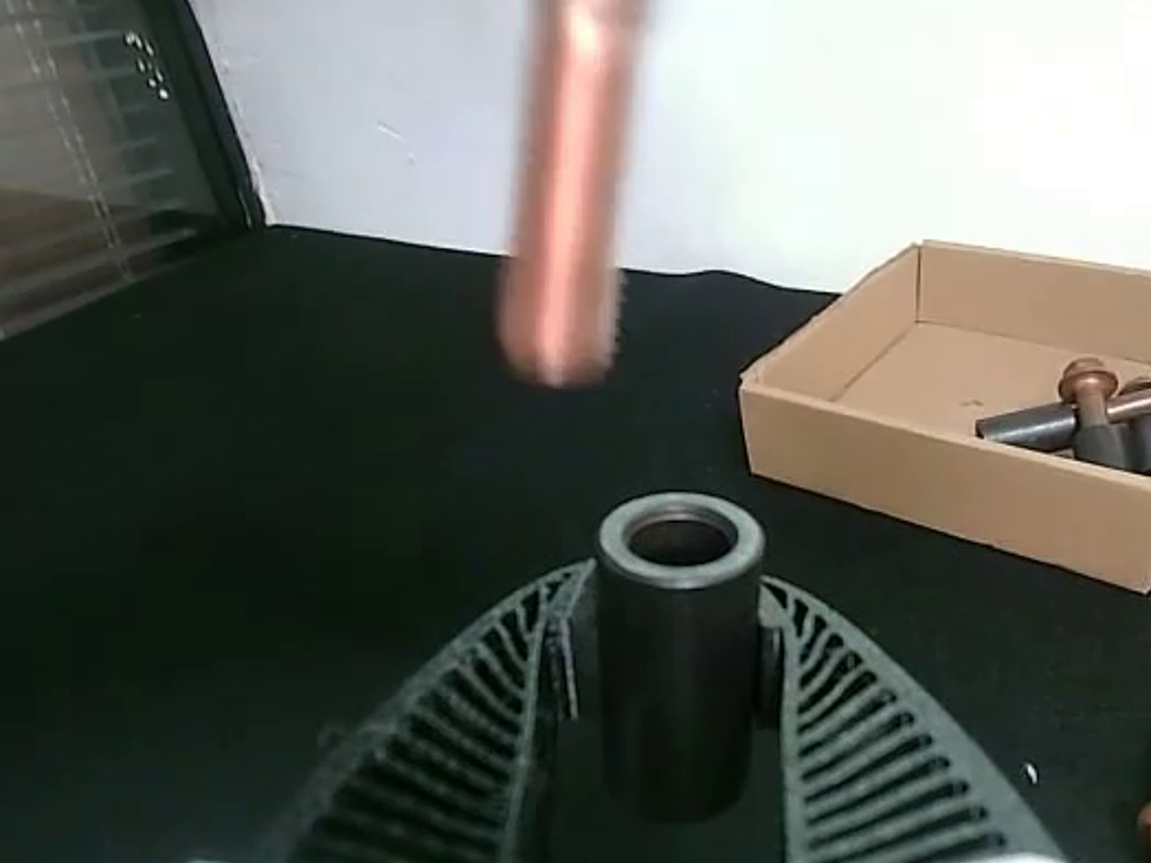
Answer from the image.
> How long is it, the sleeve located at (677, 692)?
1.7 in
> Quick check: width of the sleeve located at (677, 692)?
0.8 in
